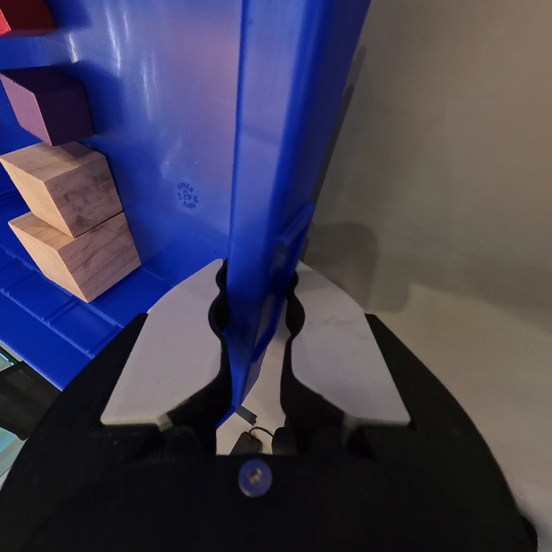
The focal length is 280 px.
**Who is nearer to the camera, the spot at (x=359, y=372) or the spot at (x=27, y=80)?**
spot at (x=359, y=372)

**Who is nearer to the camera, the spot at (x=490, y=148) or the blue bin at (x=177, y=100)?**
spot at (x=490, y=148)

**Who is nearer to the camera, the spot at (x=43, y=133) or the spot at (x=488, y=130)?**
spot at (x=488, y=130)

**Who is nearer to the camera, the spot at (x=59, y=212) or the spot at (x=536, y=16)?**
spot at (x=536, y=16)

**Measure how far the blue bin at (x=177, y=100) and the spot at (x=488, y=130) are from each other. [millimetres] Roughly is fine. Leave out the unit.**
115

